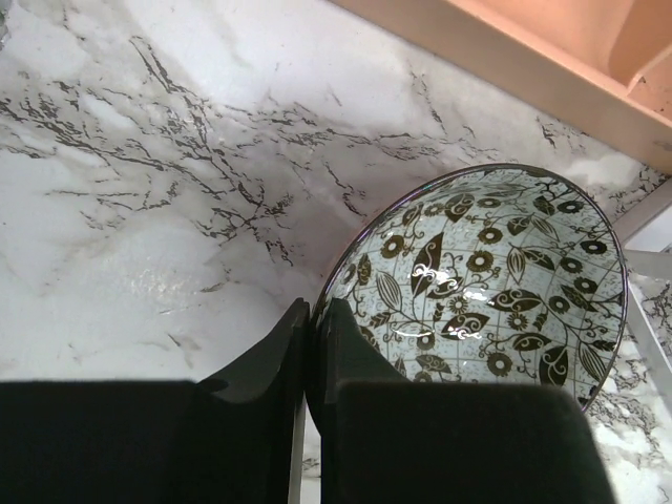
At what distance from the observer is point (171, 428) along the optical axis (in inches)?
1.23

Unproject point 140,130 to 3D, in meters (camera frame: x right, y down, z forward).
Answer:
(-0.073, -0.046, 0.150)

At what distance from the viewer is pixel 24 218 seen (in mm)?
149

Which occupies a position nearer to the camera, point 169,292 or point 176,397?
point 176,397

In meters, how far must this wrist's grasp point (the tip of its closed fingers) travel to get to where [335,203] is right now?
0.047

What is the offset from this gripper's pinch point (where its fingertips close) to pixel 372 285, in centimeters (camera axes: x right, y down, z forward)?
(2.1, -0.7, 2.1)

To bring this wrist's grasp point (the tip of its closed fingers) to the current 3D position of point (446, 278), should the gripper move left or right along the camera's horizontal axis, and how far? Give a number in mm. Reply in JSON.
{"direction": "right", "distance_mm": 54}

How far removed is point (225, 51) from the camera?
149 millimetres

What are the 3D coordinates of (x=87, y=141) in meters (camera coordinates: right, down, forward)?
(-0.091, -0.042, 0.147)

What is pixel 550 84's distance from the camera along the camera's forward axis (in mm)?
150

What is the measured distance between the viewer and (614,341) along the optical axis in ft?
0.512

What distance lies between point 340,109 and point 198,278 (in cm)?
8.9

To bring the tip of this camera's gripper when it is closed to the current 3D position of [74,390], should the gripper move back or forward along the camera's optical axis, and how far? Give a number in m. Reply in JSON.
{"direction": "back", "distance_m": 0.116}

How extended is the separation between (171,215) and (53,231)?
4.3 centimetres

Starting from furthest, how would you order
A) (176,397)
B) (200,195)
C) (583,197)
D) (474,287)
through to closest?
(474,287) → (200,195) → (583,197) → (176,397)

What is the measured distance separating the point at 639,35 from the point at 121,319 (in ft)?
0.717

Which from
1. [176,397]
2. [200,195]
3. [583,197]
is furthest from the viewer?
[200,195]

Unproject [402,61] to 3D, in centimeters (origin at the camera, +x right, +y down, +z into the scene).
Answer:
(2.5, -7.8, 16.2)

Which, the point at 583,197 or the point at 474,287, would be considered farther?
the point at 474,287

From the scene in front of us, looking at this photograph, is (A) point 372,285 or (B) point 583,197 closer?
(B) point 583,197

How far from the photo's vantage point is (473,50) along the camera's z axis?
14.8 centimetres

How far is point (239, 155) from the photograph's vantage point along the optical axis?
0.521ft

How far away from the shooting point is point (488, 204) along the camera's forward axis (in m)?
0.158

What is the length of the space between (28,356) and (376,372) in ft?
0.503

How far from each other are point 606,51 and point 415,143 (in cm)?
7.6

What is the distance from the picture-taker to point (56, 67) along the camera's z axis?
14.0 cm
